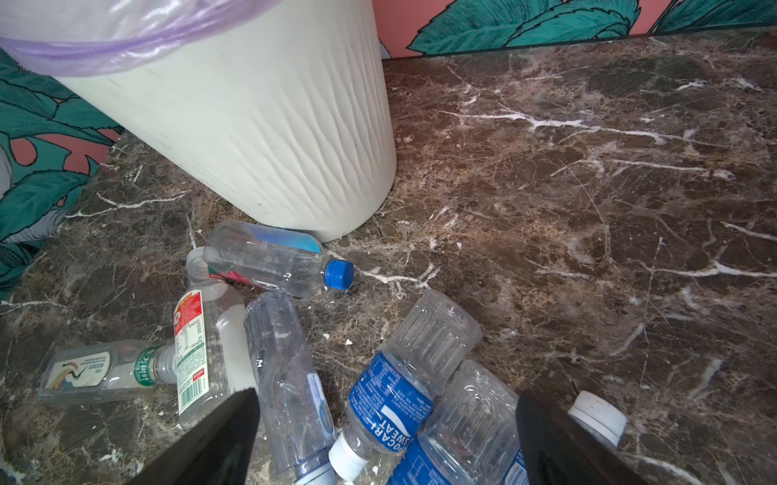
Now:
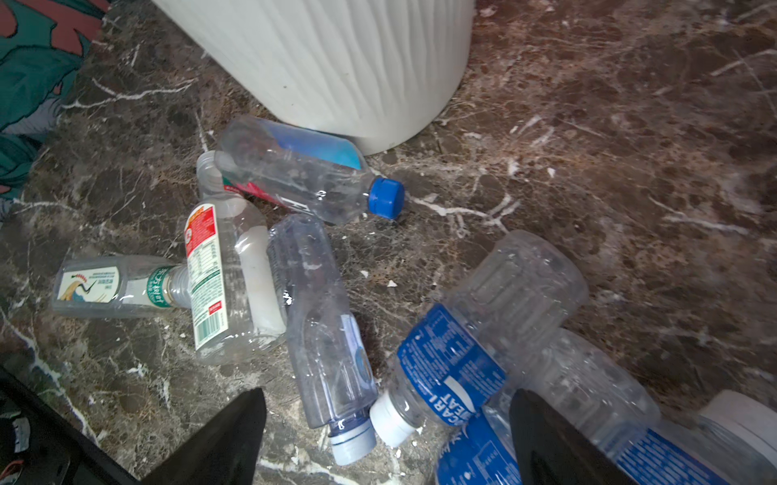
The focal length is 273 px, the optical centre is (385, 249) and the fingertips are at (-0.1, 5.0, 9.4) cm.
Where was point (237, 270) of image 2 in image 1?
[216, 346]
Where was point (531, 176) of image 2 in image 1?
[446, 248]
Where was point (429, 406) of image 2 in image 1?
[371, 433]
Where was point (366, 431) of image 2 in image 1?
[326, 472]
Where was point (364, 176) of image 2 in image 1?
[324, 257]
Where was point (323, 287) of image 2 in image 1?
[291, 351]
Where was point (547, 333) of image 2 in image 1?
[454, 364]
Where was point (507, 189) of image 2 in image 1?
[430, 259]
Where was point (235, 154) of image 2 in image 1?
[220, 248]
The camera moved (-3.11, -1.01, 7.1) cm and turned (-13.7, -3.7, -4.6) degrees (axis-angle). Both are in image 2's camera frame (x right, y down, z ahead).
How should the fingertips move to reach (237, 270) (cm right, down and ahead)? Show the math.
Same point in image 1: (216, 346)
Lens distortion: small, but non-square pixels can throw off triangulation
Depth by eye ~ 22.1 cm
Right of the camera = (x - centre x) * depth / focal length = (237 - 385) * 22.1 / 273 = -12.0 cm
Down from the camera = (y - centre y) * depth / focal length = (270 - 249) * 22.1 / 273 = 1.7 cm
Offset = (right, down, depth) - fingertips = (-12.0, 1.7, 22.1) - (-0.1, 5.0, 9.4) = (-11.9, -3.3, 12.7) cm
Would closing now pinch that exact spot? no
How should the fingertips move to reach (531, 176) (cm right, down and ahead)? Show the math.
Same point in image 1: (446, 248)
Lens distortion: small
Corrected for the turn = (446, 248) rotated by (13.7, 3.7, 4.6) degrees = (469, 187)
Parallax in x = 469 - 531 = -62 px
Pixels from centre = 469 - 385 = 84 px
Depth = (focal length * move right - pixels from centre * move ahead) / parallax = (273 * (-3.11) - 84 * 7.1) / (-62) = (-849.03 - 596.4) / (-62) = -1445.43 / (-62) = 23.3 cm
Right of the camera ~ 12.6 cm
Down from the camera ~ -5.9 cm
Offset = (right, down, depth) - fingertips = (12.6, -5.9, 23.3) - (-0.1, 5.0, 9.4) = (12.7, -10.9, 13.9) cm
Would closing now pinch that exact spot? no
